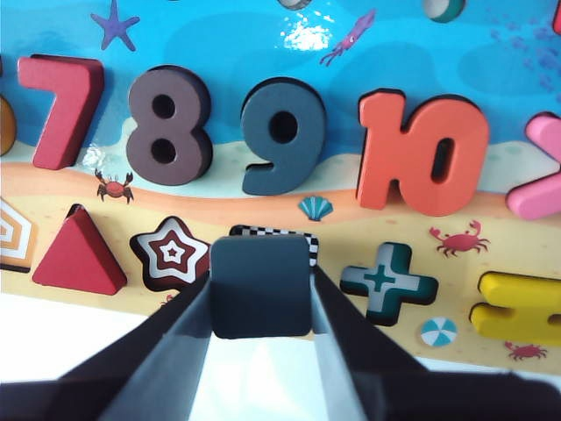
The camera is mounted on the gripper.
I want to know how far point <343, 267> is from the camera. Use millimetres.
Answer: 144 mm.
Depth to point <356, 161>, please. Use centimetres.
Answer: 13.1 cm.
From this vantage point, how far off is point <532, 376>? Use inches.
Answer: 6.0 in.
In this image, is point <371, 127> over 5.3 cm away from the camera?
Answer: Yes.
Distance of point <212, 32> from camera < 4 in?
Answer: No.
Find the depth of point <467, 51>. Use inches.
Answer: 4.6 in.
